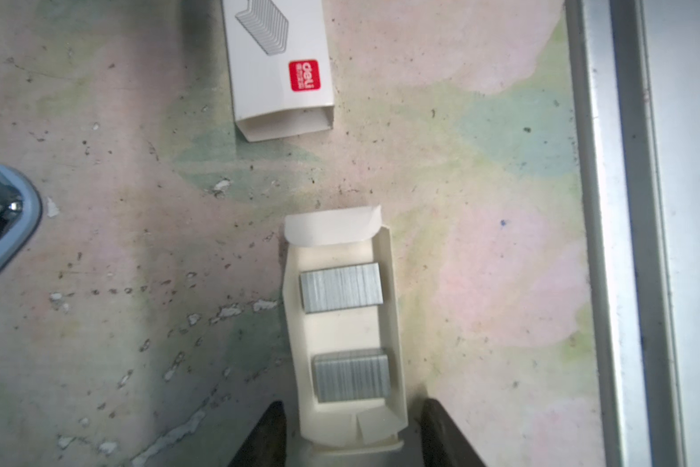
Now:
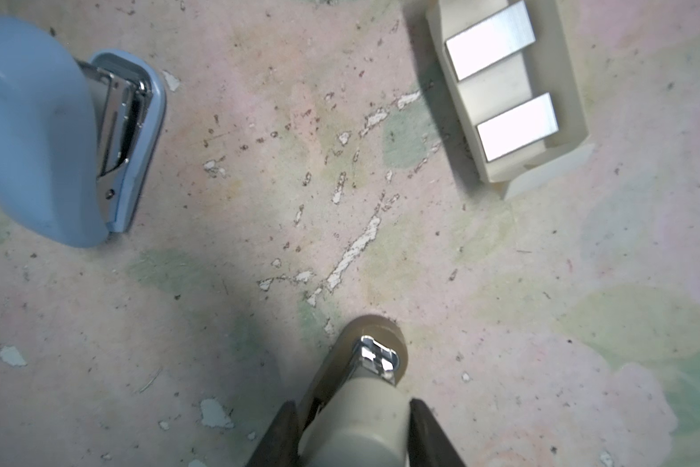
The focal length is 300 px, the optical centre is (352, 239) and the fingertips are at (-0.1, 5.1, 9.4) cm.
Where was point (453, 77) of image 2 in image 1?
[299, 308]
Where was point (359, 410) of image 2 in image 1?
out of view
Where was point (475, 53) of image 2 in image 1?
[326, 293]
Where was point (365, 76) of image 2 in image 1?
[229, 269]
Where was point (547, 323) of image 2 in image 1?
out of view
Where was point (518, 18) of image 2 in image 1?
[372, 277]
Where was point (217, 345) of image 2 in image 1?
out of view
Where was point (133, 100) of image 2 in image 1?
out of view
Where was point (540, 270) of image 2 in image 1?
out of view
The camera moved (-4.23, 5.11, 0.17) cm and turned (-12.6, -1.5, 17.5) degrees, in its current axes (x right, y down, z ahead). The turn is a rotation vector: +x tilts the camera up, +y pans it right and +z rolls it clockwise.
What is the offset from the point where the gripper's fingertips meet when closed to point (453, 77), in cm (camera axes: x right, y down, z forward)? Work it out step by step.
Same point in image 1: (299, 308)
Lens distortion: small, but non-square pixels can throw off triangulation
Estimated depth ≈ 9.6 cm
Right of the camera ≈ 3.3 cm
Down from the camera ≈ -4.8 cm
From the fingertips = (right, down, depth) - fingertips = (3.3, -4.8, 9.6) - (-0.1, 5.1, 9.4) = (3.4, -9.9, 0.2) cm
Would the fingertips close on that exact spot? no
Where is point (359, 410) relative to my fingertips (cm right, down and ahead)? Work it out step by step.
Same point in image 1: out of view, so can't triangulate
Estimated depth ≈ 7.6 cm
Right of the camera ≈ 0.2 cm
Down from the camera ≈ 4.0 cm
From the fingertips = (right, down, depth) - fingertips = (0.2, 4.0, 7.6) - (-0.1, 5.1, 9.4) = (0.3, -1.1, -1.8) cm
Would the fingertips close on that exact spot? maybe
